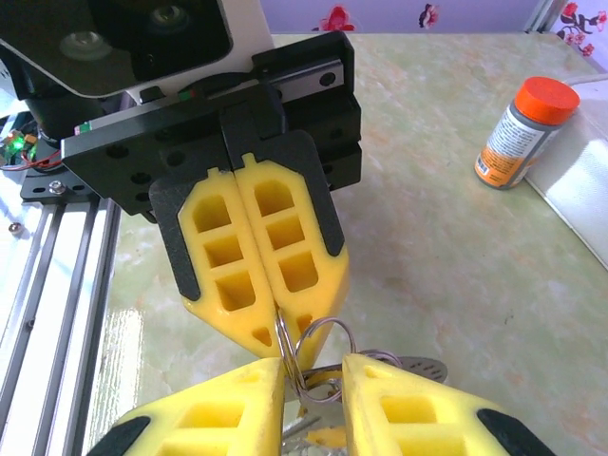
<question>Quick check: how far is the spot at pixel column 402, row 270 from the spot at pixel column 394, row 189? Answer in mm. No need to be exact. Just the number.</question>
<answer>101</answer>
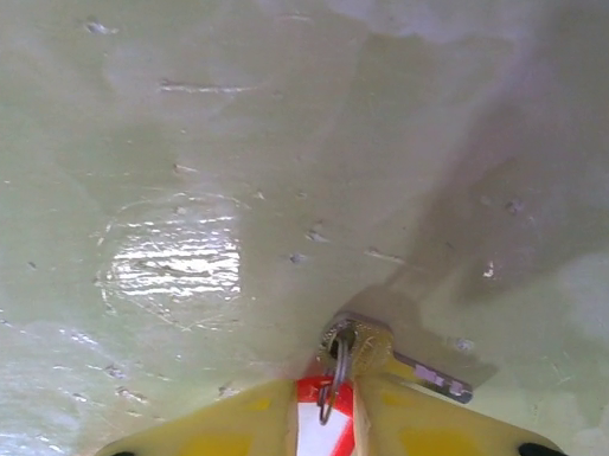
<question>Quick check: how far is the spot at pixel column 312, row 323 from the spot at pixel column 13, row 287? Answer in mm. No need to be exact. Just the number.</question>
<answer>67</answer>
